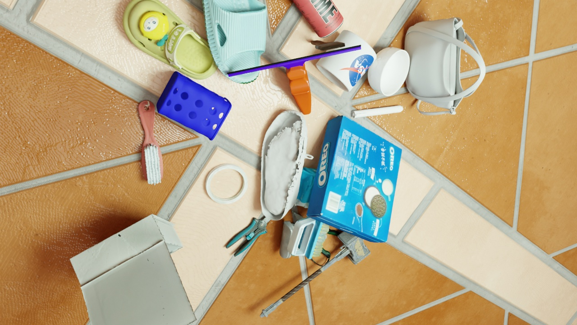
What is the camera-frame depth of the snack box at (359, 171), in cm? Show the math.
Edges: (367, 129), (342, 231)
True size across the view ~ 23.7 cm
Size in pixels = sqrt((367 - 342)**2 + (231 - 129)**2) = 105 px
Focal length ~ 410 px
Distance from the camera = focal length * true size / size in pixels = 410 * 23.7 / 105 = 92.5 cm
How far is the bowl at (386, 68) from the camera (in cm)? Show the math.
Edges: (388, 47), (388, 96)
True size across the view ~ 10.9 cm
Size in pixels = 96 - 47 = 49 px
Distance from the camera = focal length * true size / size in pixels = 410 * 10.9 / 49 = 91.2 cm
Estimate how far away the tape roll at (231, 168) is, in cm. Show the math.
Edges: (204, 183), (247, 183)
True size across the view ~ 9.5 cm
Size in pixels = 247 - 204 = 43 px
Distance from the camera = focal length * true size / size in pixels = 410 * 9.5 / 43 = 90.6 cm
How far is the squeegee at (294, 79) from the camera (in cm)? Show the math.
Edges: (227, 75), (360, 46)
True size across the view ~ 27.7 cm
Size in pixels = sqrt((360 - 227)**2 + (75 - 46)**2) = 136 px
Distance from the camera = focal length * true size / size in pixels = 410 * 27.7 / 136 = 83.5 cm
